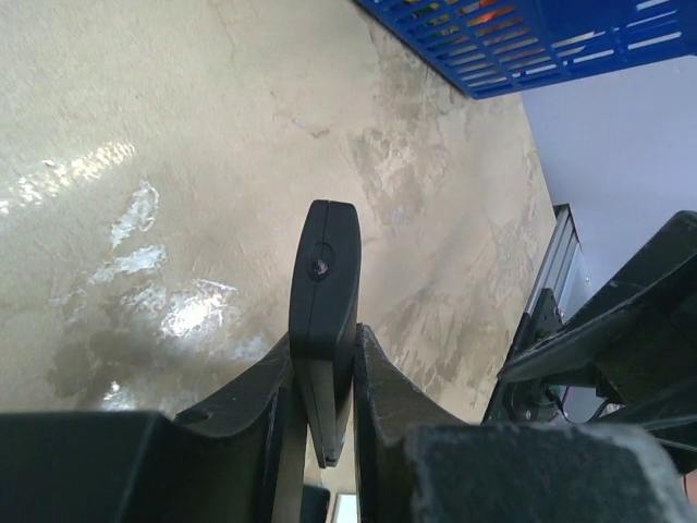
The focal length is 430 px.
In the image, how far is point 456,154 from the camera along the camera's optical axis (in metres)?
0.42

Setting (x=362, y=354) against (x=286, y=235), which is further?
(x=286, y=235)

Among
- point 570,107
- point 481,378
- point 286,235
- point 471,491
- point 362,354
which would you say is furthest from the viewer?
point 570,107

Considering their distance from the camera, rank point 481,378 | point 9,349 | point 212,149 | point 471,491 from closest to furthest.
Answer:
point 471,491, point 9,349, point 212,149, point 481,378

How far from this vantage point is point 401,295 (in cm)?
32.9

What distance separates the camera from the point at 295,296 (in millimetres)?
86

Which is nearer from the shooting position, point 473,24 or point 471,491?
point 471,491

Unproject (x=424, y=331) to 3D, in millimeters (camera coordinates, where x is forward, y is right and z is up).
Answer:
(349, 56, -55)

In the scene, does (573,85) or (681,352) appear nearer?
(681,352)

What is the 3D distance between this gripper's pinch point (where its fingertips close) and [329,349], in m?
0.06

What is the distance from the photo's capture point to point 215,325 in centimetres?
20.8

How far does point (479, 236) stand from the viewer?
444mm

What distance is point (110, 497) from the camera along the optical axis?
29 mm

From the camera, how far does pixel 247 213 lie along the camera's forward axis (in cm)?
22.8

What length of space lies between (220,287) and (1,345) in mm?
88

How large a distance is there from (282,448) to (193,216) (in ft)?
0.51

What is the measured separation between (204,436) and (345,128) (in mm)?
279

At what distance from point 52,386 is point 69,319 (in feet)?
0.08

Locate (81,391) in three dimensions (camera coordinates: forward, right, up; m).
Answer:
(0.162, -0.106, -0.049)

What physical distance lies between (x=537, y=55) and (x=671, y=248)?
0.22 meters

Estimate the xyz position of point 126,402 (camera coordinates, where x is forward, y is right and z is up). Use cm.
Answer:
(17.5, -9.5, -5.7)

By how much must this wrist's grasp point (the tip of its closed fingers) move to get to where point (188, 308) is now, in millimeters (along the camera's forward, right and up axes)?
(50, -70, 4)

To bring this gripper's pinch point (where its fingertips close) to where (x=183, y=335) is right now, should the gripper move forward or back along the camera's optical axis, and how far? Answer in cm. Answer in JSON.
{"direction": "forward", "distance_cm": 4.7}

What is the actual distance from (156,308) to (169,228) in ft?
0.12

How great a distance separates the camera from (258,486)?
0.188 feet

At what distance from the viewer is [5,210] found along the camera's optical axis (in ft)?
0.49

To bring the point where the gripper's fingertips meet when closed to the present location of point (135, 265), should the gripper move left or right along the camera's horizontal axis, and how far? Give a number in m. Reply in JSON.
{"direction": "left", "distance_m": 0.087}
